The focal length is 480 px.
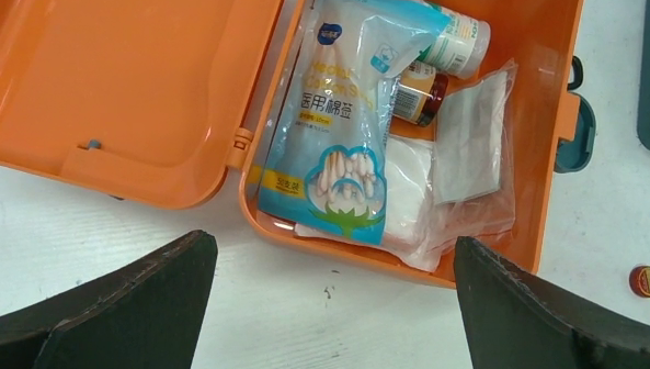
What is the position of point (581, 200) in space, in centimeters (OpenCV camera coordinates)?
(21.5, 1.3, 38.5)

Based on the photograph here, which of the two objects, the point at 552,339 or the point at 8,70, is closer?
the point at 552,339

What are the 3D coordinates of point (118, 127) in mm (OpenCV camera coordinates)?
(-107, -29, 252)

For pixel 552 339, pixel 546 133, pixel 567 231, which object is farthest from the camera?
pixel 567 231

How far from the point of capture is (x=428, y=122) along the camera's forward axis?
354 mm

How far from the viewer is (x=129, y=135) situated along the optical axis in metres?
0.250

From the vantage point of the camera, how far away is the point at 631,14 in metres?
0.425

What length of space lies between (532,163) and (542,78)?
2.19 inches

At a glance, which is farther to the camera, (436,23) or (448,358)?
(448,358)

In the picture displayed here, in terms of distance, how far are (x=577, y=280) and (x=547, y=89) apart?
183 millimetres

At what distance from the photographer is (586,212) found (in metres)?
0.384

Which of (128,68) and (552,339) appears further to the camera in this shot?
(128,68)

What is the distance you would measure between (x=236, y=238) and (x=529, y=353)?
0.272 m

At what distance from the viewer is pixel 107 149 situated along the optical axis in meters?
0.250

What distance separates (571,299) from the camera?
0.090m

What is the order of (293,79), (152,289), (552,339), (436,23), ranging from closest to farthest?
(552,339)
(152,289)
(436,23)
(293,79)

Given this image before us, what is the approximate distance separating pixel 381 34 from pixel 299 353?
221 mm

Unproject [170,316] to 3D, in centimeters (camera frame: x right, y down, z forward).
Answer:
(-3.8, 3.2, 11.7)

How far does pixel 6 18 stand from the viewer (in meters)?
0.262

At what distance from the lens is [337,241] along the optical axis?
1.126 feet

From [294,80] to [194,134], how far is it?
10.5cm

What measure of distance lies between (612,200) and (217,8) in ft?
1.136

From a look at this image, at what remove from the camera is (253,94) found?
0.821ft
